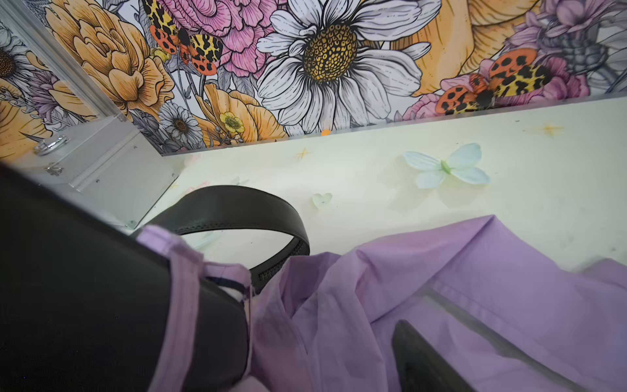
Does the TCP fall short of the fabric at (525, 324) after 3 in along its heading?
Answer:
no
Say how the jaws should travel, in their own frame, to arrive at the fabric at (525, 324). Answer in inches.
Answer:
right by 6.6 in, then down by 2.6 in, then forward by 2.1 in
